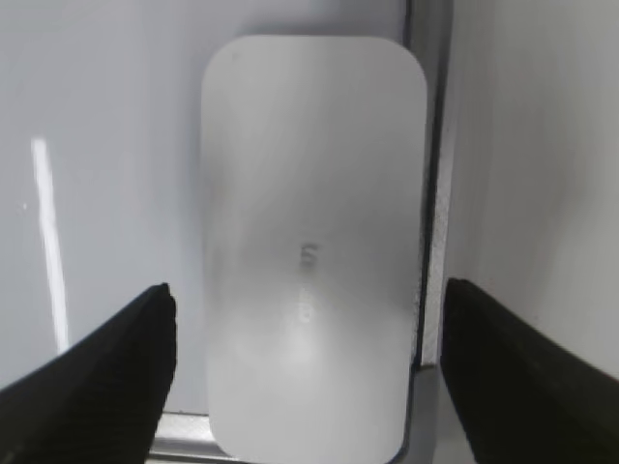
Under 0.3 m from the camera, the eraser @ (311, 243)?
yes
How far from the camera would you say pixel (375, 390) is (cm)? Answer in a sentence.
In camera coordinates, pixel (375, 390) has a depth of 15.2 cm.
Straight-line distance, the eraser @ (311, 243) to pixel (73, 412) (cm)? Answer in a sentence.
The actual distance between the eraser @ (311, 243) and pixel (73, 412) is close to 8.1 cm.
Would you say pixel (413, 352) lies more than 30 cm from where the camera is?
no
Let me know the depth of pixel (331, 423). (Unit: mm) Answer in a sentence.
The depth of pixel (331, 423) is 154 mm.
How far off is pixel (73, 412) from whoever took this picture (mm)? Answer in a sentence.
Measured from the camera, pixel (73, 412) is 70 mm away.
